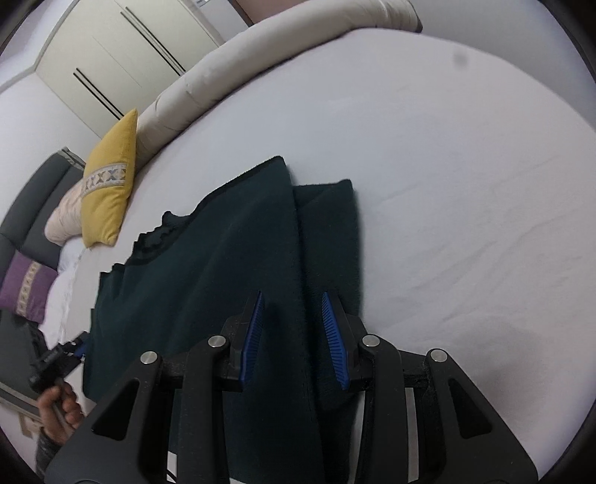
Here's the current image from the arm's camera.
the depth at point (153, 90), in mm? 1426 millimetres
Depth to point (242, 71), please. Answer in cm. 49.7 centimetres
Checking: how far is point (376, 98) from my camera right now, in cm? 24.5 centimetres
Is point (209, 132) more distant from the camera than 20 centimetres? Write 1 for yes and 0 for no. 1
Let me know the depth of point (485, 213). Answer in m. 0.126 metres
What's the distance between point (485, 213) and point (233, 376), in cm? 18.7 centimetres
